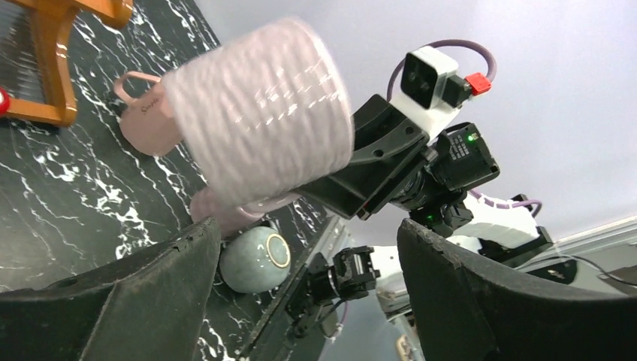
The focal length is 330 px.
Question: how much do we shift the wrist sideways to center the fingers on the handle at [120, 93]
[cm] A rough figure will do. Reply in plain English.
Answer: Estimate: 27 centimeters to the left.

Question: Checking alignment with the mug at [151, 133]: does the arm go left or right? Reply in plain English.
Answer: Left, as far as I can tell.

Question: How far forward, along the gripper's axis, is the mug at [151, 133] from the tips of the jaws? [cm] A rough figure will do. Reply in plain English.
Answer: About 26 centimeters.

